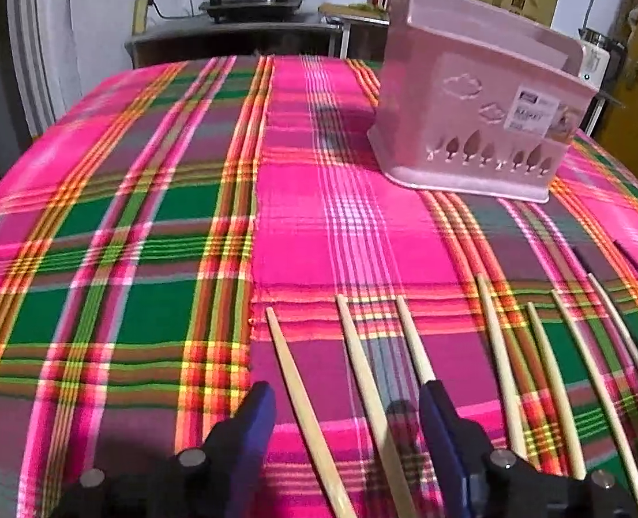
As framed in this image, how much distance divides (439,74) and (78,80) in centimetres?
109.2

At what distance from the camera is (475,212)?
0.219 m

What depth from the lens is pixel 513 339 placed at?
151 millimetres

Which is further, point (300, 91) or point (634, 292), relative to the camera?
point (300, 91)

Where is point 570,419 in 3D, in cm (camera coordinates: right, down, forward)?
(11.0, 6.8, 11.5)

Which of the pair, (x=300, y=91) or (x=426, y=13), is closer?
(x=426, y=13)

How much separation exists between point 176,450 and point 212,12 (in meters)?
1.266

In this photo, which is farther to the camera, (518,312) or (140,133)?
(140,133)

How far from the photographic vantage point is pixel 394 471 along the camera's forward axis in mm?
107

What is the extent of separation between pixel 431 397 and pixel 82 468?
133mm

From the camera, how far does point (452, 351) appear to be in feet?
0.474

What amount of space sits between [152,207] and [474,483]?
0.215 meters

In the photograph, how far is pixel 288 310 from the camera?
15.5 centimetres

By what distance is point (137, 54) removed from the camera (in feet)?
3.265

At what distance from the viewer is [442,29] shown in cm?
19.6

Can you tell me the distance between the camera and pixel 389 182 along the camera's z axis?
0.780 feet

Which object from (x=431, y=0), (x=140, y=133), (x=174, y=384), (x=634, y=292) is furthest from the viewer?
(x=140, y=133)

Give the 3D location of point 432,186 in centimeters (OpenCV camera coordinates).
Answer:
(7.8, -5.2, 23.6)

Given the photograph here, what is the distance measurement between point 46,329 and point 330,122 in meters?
0.271

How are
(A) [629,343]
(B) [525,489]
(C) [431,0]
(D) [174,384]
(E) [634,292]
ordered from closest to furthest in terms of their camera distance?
(B) [525,489] < (D) [174,384] < (A) [629,343] < (E) [634,292] < (C) [431,0]

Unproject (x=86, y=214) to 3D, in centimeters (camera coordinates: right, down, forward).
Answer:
(-15.5, -3.4, 19.9)

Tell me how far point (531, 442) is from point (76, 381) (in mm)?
197

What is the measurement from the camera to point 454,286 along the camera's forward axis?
17.3 centimetres
